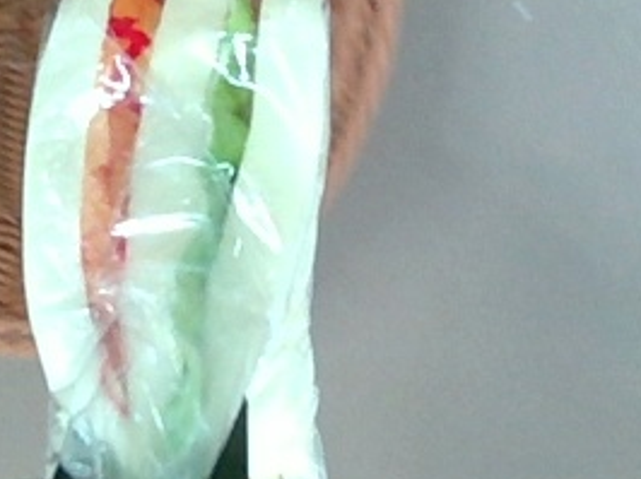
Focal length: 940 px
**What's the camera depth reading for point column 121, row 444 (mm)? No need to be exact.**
129 mm.

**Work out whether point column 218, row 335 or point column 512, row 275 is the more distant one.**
Point column 512, row 275.

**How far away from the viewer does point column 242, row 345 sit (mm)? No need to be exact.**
137 mm.

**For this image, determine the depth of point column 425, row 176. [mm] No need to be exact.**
376 mm.

